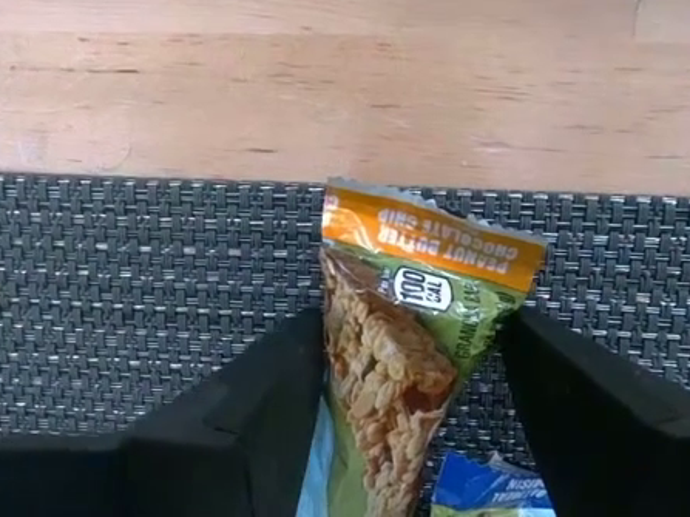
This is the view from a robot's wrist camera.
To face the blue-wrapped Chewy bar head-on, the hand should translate 17 mm to the right and 42 mm down.
